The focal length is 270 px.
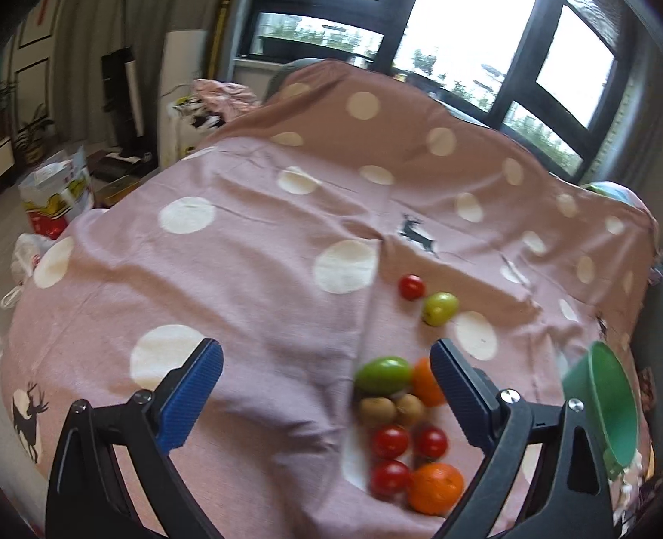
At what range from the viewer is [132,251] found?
211 mm

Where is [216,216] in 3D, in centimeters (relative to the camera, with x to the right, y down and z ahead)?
(-13.4, -6.2, 28.4)

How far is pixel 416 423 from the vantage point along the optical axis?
0.609 feet

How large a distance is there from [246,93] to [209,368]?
2.232 feet

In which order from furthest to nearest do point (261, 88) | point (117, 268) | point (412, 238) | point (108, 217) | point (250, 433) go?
point (261, 88) → point (412, 238) → point (108, 217) → point (117, 268) → point (250, 433)

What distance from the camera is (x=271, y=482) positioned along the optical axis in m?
0.125

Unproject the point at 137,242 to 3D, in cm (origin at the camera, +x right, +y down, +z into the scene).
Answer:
(-20.3, -2.8, 22.1)

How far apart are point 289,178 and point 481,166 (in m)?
0.422

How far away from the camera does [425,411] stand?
19.6 cm

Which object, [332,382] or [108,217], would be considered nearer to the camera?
[332,382]

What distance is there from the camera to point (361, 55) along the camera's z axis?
2.934 feet

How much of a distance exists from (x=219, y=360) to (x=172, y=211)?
241 mm

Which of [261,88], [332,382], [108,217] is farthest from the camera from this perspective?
[261,88]

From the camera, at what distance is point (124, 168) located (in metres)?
0.828

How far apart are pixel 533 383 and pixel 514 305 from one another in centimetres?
11.3

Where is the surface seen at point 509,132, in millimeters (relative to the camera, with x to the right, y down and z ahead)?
(893, -683, 967)

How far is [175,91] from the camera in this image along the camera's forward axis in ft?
2.255

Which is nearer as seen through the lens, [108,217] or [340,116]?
[108,217]

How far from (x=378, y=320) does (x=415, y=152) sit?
41.5 cm

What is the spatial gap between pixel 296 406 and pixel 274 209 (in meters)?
0.235

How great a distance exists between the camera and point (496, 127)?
922mm

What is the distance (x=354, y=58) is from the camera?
0.911 m

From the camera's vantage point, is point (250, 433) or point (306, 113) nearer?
point (250, 433)
